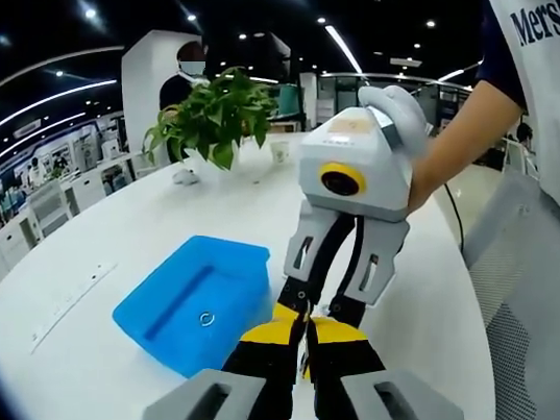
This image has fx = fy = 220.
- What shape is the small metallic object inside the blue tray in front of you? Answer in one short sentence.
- It is shaped like a ring.
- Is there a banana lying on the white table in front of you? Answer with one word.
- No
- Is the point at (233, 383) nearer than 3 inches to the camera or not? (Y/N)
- Y
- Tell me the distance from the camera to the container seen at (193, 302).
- 9.6 inches
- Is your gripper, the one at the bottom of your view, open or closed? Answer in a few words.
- Closed, or very nearly so.
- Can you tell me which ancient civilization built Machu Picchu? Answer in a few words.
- The Inca civilization
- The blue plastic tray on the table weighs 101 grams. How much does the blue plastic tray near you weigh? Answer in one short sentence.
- The blue plastic tray weighs 101 grams.
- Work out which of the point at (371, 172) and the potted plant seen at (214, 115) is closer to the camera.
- the point at (371, 172)
